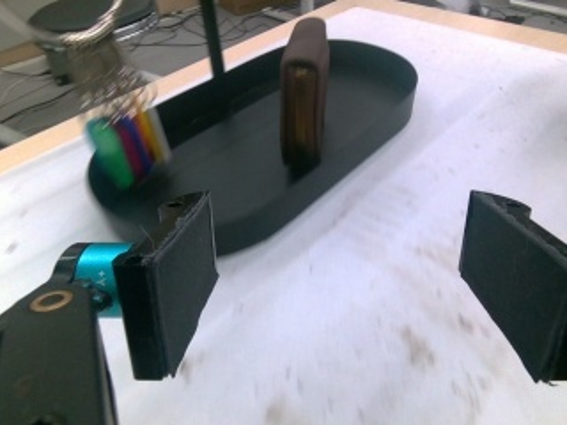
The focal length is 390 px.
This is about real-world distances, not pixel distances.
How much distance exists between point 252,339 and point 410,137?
0.697ft

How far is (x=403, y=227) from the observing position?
247 millimetres

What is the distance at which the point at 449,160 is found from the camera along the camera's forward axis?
292 mm

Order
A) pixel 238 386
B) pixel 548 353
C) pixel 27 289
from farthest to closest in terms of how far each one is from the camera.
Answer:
1. pixel 27 289
2. pixel 238 386
3. pixel 548 353

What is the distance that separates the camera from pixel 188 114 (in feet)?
1.119

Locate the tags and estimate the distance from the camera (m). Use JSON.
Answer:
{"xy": [124, 147], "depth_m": 0.253}

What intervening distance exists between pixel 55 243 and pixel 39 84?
2011 millimetres

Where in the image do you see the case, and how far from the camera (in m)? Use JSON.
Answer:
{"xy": [303, 87], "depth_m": 0.243}

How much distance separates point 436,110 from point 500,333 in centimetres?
22.0

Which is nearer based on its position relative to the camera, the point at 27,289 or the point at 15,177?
the point at 27,289

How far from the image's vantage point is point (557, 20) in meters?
2.045

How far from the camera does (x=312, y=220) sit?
10.15 inches

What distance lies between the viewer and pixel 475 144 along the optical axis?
0.999 feet

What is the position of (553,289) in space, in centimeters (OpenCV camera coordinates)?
(5.2, 1.5, 7.0)

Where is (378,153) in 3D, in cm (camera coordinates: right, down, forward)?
(7.6, -4.8, 30.5)

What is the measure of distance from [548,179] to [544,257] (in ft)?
0.804

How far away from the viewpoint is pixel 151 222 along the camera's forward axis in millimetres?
265

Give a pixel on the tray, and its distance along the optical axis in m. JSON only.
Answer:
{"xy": [372, 107], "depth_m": 0.355}

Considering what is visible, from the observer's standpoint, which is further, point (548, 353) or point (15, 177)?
point (15, 177)

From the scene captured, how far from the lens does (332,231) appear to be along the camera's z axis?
25.0 cm
